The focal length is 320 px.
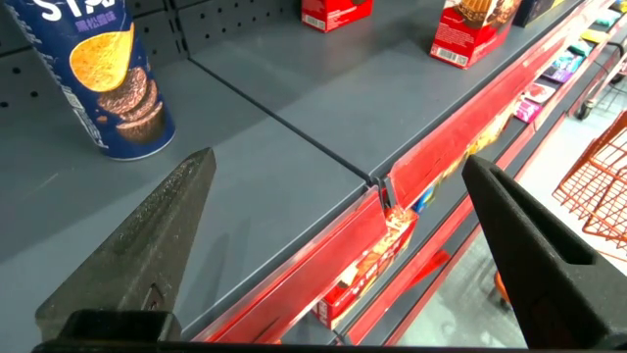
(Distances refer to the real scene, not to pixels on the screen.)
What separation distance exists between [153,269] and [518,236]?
3.95 inches

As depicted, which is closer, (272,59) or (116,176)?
(116,176)

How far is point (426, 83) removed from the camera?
357 millimetres

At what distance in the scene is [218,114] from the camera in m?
0.323

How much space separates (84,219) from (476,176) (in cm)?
26.9

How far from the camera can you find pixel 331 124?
12.09 inches

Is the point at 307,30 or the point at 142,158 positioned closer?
the point at 142,158

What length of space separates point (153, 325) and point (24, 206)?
0.274 m

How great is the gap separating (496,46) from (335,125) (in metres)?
0.268

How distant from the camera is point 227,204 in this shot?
0.247 metres

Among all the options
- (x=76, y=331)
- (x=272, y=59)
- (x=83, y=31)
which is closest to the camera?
(x=76, y=331)

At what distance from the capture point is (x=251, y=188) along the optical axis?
0.844ft

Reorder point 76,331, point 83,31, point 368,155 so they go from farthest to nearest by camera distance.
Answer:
point 368,155
point 83,31
point 76,331

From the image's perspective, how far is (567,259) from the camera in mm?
84

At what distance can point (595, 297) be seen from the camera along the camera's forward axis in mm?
71

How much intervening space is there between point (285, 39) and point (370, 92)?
155 millimetres

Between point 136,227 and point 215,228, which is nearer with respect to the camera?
point 136,227

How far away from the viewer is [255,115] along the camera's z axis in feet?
1.048

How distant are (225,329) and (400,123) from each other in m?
0.233

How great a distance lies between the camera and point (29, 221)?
0.802ft

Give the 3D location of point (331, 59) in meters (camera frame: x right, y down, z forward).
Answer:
(0.023, -0.147, 0.385)

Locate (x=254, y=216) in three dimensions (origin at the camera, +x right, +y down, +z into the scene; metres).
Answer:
(-0.044, 0.026, 0.239)

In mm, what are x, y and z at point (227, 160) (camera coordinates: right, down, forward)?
(-74, -18, 279)
